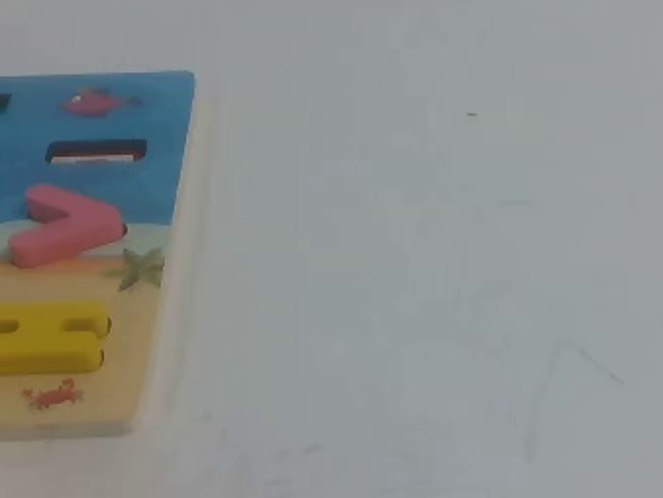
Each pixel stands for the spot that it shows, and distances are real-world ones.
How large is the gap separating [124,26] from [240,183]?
0.13 metres

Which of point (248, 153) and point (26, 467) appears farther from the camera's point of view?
point (248, 153)

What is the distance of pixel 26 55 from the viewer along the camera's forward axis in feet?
1.54

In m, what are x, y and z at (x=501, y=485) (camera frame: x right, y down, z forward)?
(0.042, 0.058, 0.288)

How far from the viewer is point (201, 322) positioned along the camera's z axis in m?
0.34

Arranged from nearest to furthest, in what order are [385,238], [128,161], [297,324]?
[297,324]
[385,238]
[128,161]

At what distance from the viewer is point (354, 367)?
32.3cm

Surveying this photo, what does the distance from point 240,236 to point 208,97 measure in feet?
0.28

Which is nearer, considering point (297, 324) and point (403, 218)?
point (297, 324)

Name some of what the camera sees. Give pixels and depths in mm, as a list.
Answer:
- board (148, 267): 356 mm

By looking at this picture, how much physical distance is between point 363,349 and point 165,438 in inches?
2.40

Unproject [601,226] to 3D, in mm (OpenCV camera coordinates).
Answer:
(83, -7, 369)

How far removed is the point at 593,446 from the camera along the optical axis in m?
0.30

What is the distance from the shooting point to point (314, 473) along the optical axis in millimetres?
294

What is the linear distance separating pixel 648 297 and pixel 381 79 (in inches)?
5.86

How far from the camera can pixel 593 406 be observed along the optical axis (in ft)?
1.01

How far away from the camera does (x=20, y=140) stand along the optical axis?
416 mm

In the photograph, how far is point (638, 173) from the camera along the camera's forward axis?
15.35 inches
